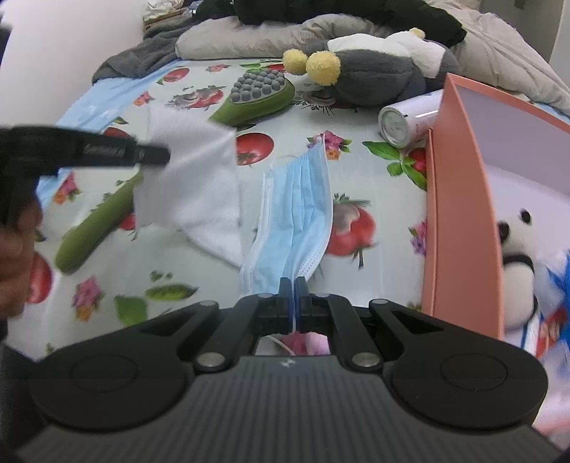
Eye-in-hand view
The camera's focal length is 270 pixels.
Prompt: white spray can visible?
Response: Yes

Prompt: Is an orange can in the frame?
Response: No

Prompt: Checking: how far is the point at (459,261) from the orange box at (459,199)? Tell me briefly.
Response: roughly 5.3cm

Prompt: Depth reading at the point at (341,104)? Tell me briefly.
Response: It's about 40.5cm away.

